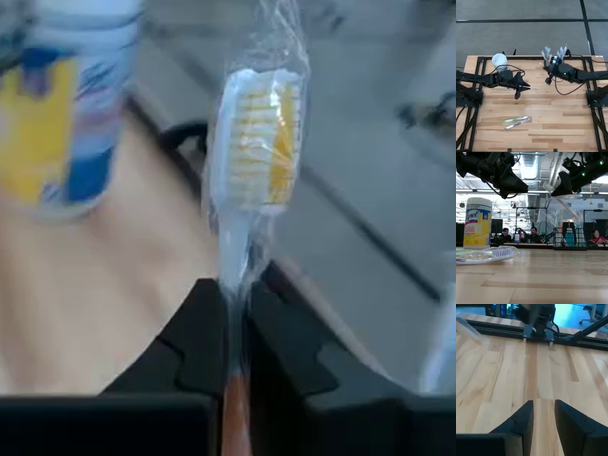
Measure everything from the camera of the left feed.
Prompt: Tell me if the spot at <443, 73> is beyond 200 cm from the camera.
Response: Yes.

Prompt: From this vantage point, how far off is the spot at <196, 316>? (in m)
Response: It's roughly 0.084 m from the lens.

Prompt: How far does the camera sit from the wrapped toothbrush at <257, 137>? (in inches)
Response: 4.2 in.

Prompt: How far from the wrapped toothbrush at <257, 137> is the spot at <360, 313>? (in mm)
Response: 1678 mm or so.

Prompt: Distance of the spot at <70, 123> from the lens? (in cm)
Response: Depth: 34.9 cm.

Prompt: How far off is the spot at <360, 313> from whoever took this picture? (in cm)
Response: Close to 169.3 cm.

